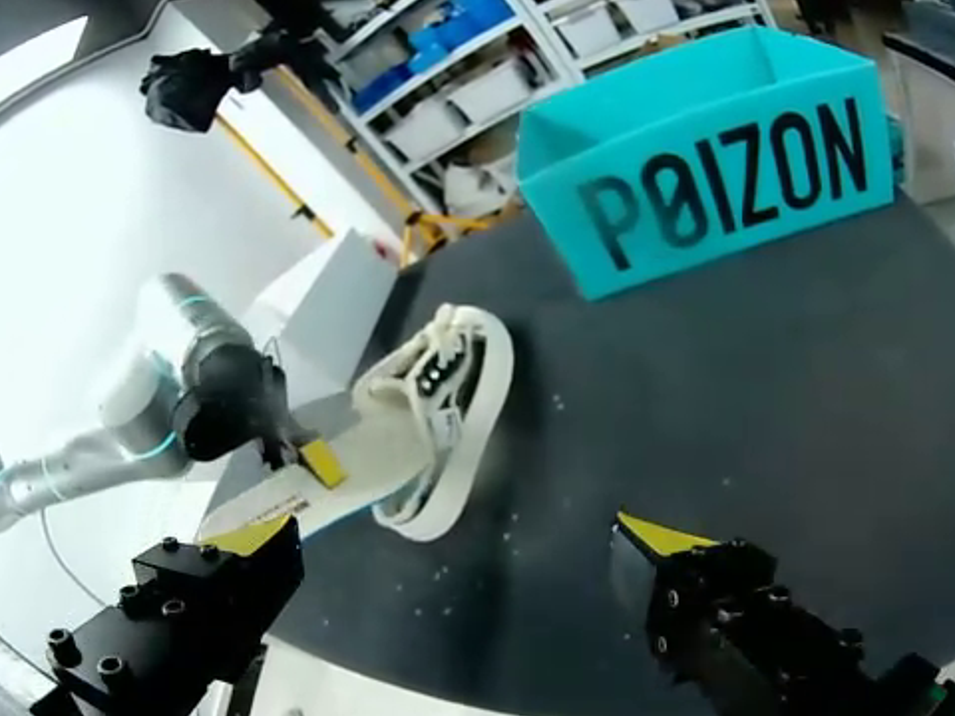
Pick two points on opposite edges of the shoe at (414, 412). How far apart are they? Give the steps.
Actual span ≈ 13.7 cm
Edge pixels: (355, 390), (487, 440)
Span in pixels = sqrt((487 - 355)^2 + (440 - 390)^2) = 141 px
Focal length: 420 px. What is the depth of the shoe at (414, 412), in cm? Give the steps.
Depth = focal length * actual span / span in pixels = 420 * 13.7 / 141 = 40.8 cm
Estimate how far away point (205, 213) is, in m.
1.63
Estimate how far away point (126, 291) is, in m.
1.31
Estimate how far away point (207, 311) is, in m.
0.39
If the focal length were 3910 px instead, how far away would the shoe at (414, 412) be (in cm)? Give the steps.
Depth = focal length * actual span / span in pixels = 3910 * 13.7 / 141 = 379.9 cm
